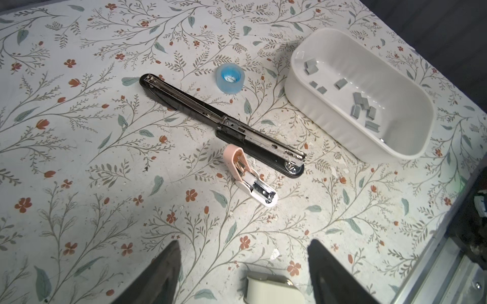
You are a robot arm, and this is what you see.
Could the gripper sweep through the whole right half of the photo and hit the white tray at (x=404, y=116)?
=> yes
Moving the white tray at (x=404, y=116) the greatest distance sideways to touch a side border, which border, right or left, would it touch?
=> left
